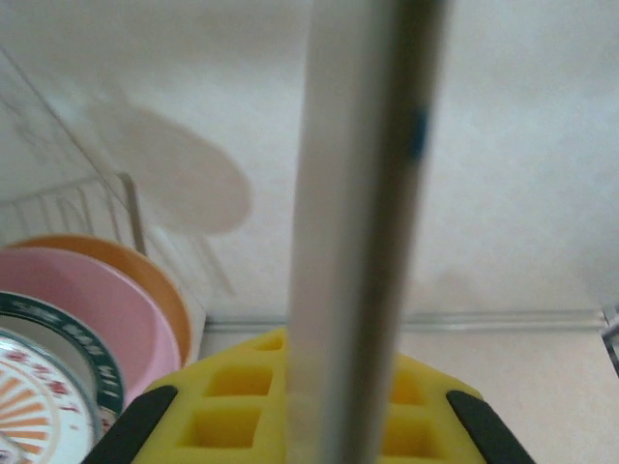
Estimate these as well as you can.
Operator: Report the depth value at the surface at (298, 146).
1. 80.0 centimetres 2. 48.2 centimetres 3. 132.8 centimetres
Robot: 2.
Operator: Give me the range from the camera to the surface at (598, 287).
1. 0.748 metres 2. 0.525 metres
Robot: 1.
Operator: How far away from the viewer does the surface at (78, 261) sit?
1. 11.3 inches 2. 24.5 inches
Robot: 1.
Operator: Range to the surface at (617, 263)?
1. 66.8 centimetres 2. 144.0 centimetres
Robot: 1.
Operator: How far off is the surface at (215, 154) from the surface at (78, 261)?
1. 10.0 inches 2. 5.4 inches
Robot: 1.
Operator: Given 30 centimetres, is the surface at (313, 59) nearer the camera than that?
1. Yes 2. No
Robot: 2.
